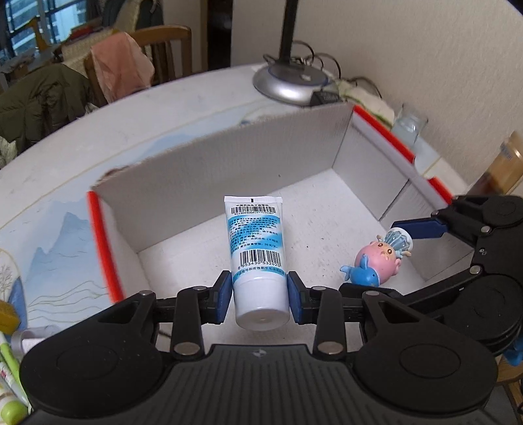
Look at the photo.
[request] Quick one: is the white-and-blue plastic tube under 1.5 cm wide? Write 1 for yes and 0 for no.
[reply] 0
[request] Say the depth of the white-and-blue plastic tube. In cm, please. Roughly is fine.
[reply] Estimated at 14 cm.
